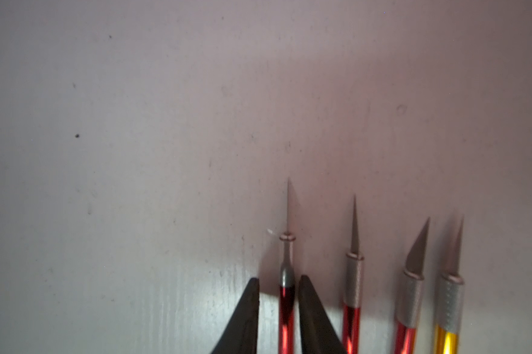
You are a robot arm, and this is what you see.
Input: Need depth of the red knife seen at column 286, row 302 from the camera. No need to be exact. Tell me briefly.
Output: Maybe 10 cm.
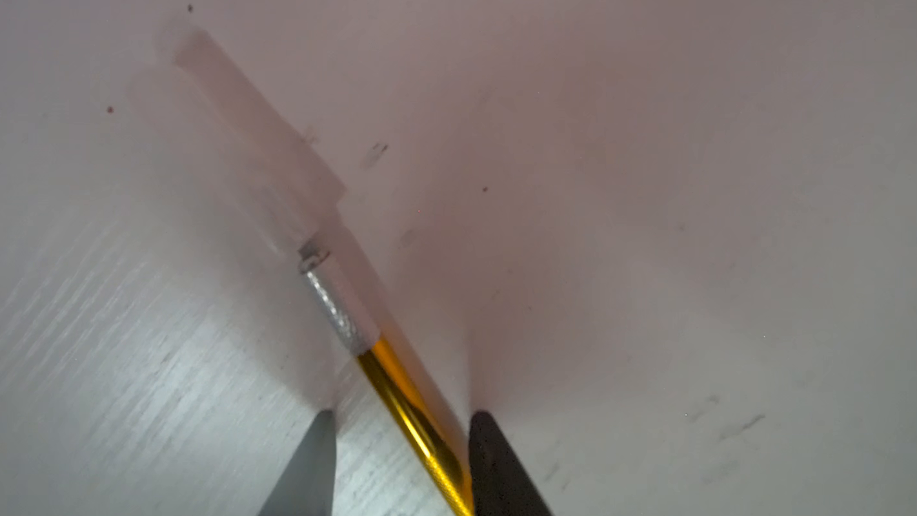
Input: Need depth of the yellow-handled carving knife seen at column 387, row 369 from the camera. No need to be exact. Tell me briefly.
Output: Maybe 10 cm.
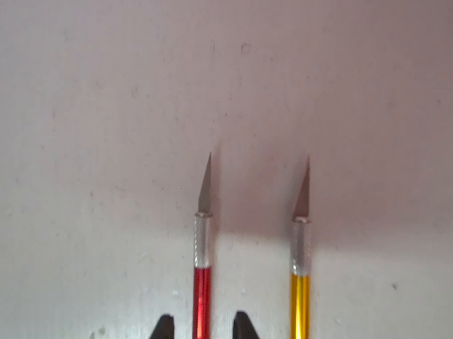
Input: Need depth of the uncapped yellow knife seen at column 301, row 323 from the camera. No need to be exact. Tell me briefly.
Output: Maybe 12 cm.
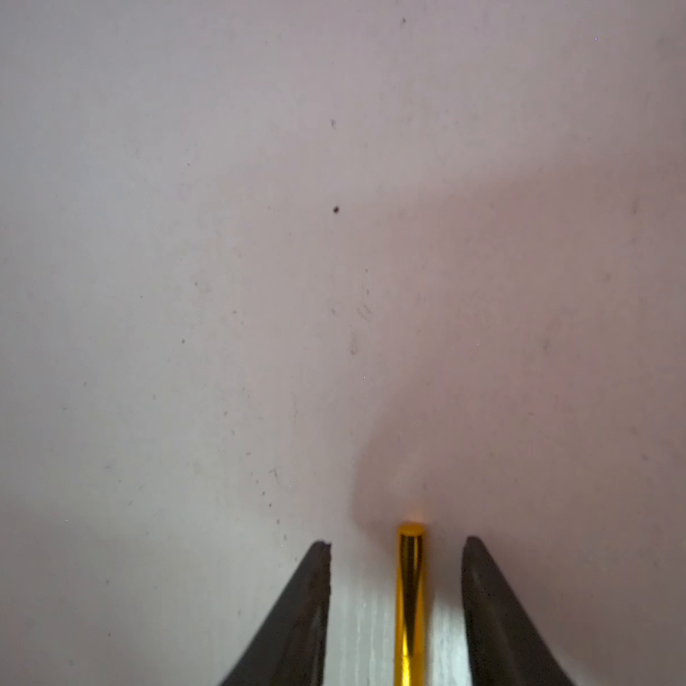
Input: Need depth of the yellow knife seen at column 410, row 593 from the camera. No need to be exact. Tell me briefly.
Output: Maybe 10 cm.
